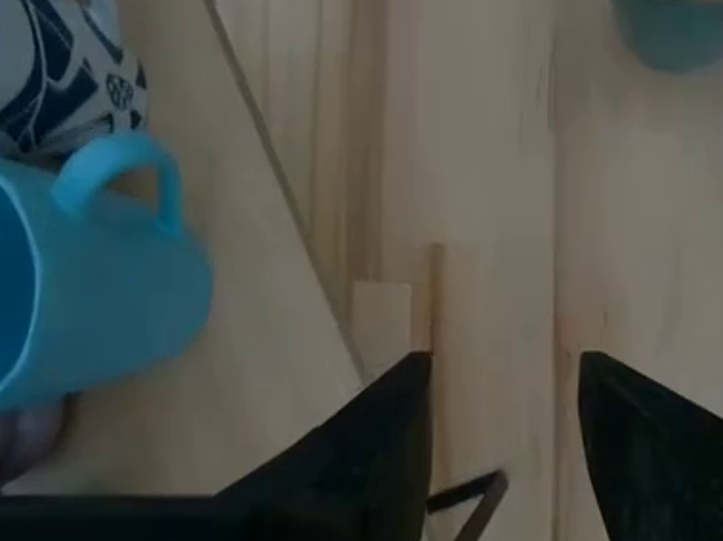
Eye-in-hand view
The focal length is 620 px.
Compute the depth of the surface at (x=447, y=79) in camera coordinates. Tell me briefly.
Close to 15.8 inches.

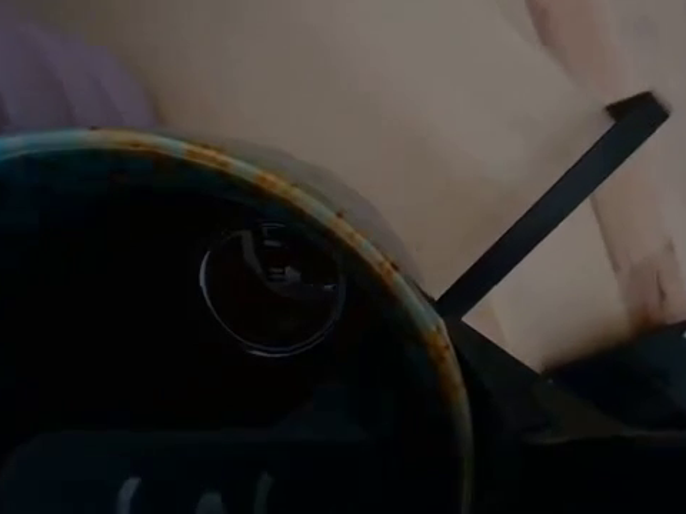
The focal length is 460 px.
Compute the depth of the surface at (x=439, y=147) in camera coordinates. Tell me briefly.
Close to 7.2 inches.

